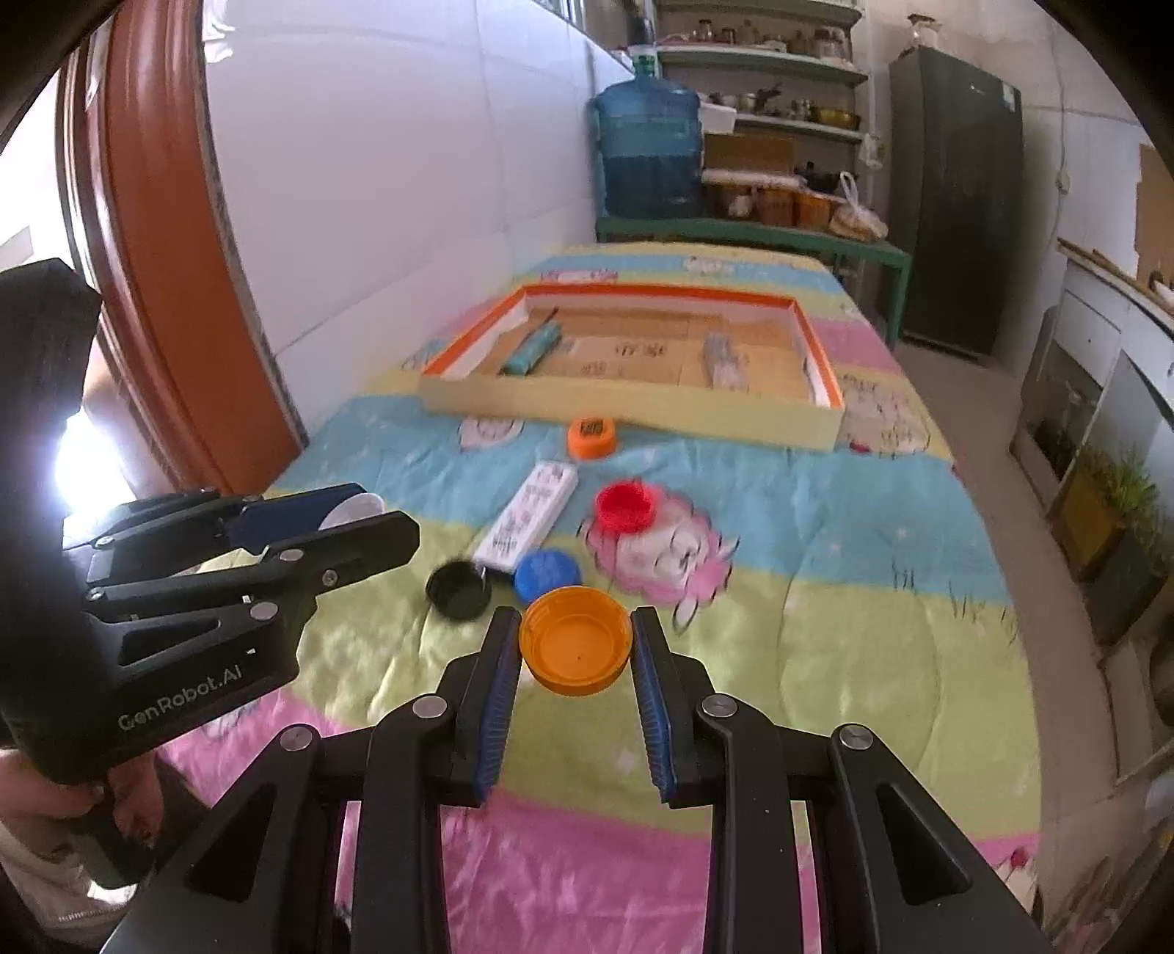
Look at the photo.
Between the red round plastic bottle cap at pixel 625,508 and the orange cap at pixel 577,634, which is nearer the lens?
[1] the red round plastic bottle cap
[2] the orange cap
2

